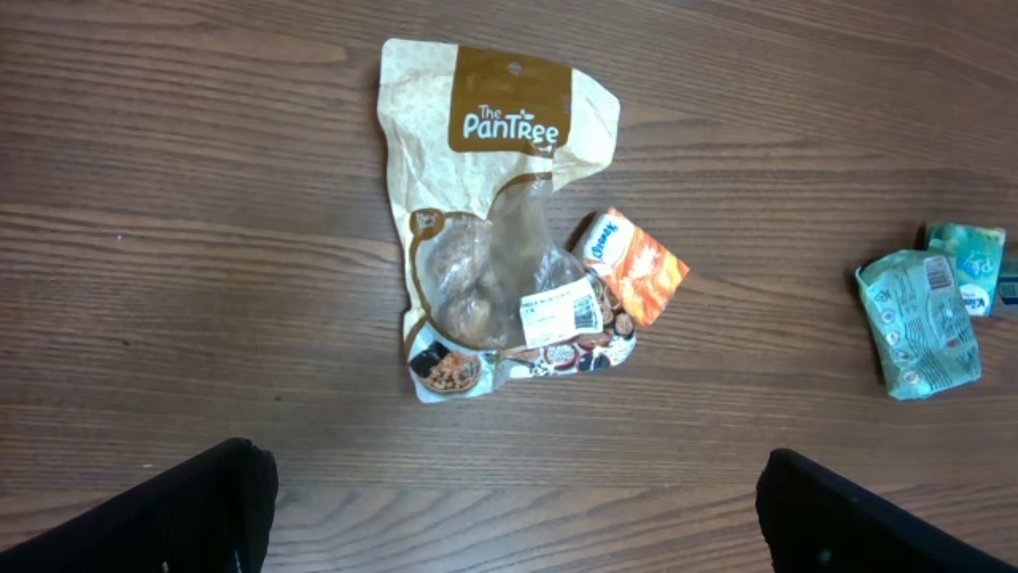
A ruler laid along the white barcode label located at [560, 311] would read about 4.6 cm.
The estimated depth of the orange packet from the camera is 35.0 cm.
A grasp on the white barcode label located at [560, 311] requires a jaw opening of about 3.1 cm.
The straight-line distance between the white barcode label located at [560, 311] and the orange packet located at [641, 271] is 7.7 cm.
